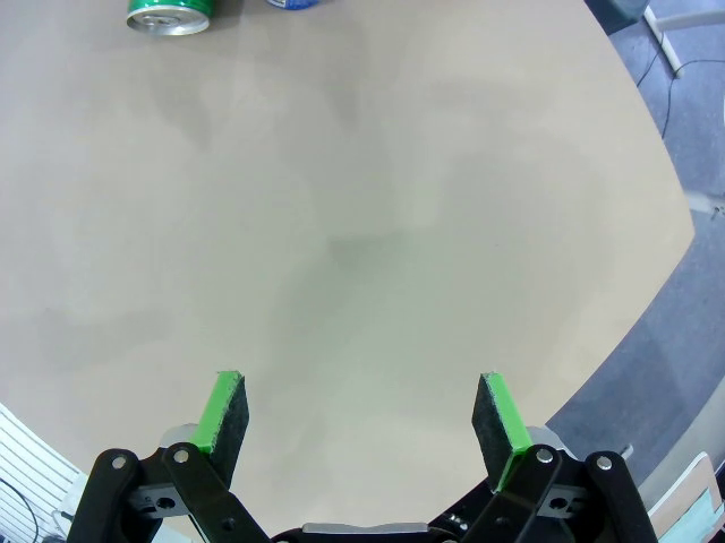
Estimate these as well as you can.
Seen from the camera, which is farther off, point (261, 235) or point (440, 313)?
Point (440, 313).
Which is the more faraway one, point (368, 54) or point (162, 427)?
Point (162, 427).
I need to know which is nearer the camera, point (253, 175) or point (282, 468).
Point (253, 175).
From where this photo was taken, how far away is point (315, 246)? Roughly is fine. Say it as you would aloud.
Twenty-seven centimetres.
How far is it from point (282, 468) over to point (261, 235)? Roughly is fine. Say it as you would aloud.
Twenty centimetres.
